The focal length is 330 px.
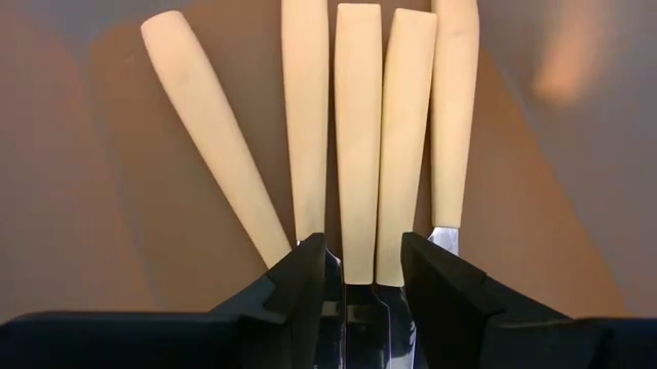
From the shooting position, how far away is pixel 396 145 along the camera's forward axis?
0.118 meters

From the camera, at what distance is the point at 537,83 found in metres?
0.142

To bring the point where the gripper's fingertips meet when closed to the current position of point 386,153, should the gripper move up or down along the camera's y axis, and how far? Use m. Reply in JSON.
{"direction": "up", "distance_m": 0.031}

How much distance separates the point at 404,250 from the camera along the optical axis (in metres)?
0.101

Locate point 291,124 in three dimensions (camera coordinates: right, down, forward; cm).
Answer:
(-1.4, -2.2, 11.7)

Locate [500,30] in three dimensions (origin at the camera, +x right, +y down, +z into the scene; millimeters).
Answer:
(74, -70, 145)

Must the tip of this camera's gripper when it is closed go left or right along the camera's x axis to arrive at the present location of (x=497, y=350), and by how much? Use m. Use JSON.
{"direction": "right", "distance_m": 0.018}

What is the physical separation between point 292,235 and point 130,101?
0.082m

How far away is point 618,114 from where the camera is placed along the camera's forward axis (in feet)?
0.474

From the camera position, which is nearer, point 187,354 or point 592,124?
point 187,354

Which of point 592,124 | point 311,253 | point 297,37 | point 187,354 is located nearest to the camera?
point 187,354

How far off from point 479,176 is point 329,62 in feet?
0.239

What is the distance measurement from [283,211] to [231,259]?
0.027m

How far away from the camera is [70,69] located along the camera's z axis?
0.420 feet

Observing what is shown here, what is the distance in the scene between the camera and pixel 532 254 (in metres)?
0.126

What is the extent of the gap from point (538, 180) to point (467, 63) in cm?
5.6

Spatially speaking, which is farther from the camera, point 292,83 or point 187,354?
point 292,83

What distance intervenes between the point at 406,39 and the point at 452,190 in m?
0.057

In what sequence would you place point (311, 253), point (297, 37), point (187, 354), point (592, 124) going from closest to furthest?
point (187, 354) < point (311, 253) < point (297, 37) < point (592, 124)

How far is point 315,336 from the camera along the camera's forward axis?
0.086m

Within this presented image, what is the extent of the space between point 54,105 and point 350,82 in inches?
4.48

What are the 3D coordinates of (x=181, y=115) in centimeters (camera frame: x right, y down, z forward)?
(-5.2, -2.5, 11.4)

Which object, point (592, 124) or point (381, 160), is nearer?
point (381, 160)

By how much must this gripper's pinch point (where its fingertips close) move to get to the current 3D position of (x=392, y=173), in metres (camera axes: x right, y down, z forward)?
(0.011, -0.024, 0.008)

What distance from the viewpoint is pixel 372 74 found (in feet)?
0.377

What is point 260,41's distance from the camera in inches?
5.10

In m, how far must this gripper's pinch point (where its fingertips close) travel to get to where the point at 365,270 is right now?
0.012
